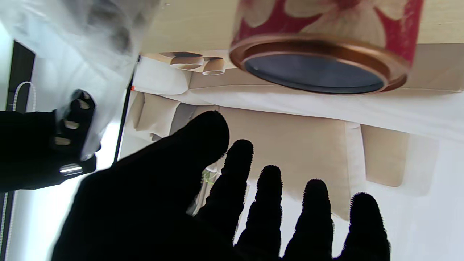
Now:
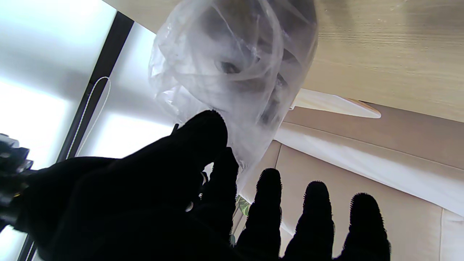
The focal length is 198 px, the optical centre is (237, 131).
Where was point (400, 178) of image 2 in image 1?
[311, 105]
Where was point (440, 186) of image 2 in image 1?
[339, 103]
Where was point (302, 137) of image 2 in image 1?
[232, 95]
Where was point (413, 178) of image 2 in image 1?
[319, 103]
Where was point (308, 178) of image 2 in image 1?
[246, 130]
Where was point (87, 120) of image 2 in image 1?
hidden
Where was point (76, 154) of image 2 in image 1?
hidden
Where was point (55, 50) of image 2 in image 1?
out of view
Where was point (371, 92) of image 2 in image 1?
hidden
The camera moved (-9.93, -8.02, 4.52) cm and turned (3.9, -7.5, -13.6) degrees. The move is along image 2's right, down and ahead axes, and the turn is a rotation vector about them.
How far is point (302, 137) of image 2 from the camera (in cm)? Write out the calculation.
In image 1: (232, 95)
Lens distortion: small
Corrected for the turn = (232, 95) rotated by (-3.9, 7.5, 13.6) degrees = (265, 111)
Shift in x = 265 - 302 = -37 px
Pixels from centre = 265 - 237 = 28 px
Depth = (focal length * move right - pixels from centre * move ahead) / shift = (198 * (-9.93) - 28 * 4.52) / (-37) = (-1966.14 - 126.56) / (-37) = -2092.7 / (-37) = 56.6 cm
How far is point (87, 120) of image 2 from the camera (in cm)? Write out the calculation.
In image 1: hidden, so can't triangulate
Estimated depth ~ 83.2 cm
